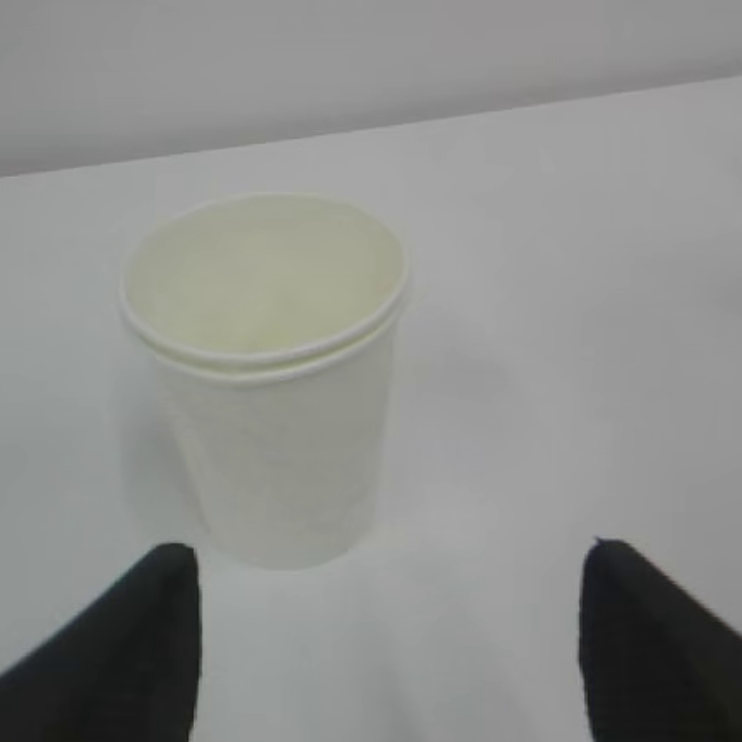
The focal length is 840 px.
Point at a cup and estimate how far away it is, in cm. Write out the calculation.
Location: (263, 300)
Edge pixels: (225, 548), (277, 194)
Span in pixels = √((277 − 225)² + (548 − 194)²) = 358 px
Physical span ≈ 10.1 cm
Depth = focal length × physical span ÷ span in pixels = 840 × 10.1 ÷ 358 = 23.7 cm
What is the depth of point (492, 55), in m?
0.481
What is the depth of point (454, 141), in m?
0.453
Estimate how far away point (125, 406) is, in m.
0.295
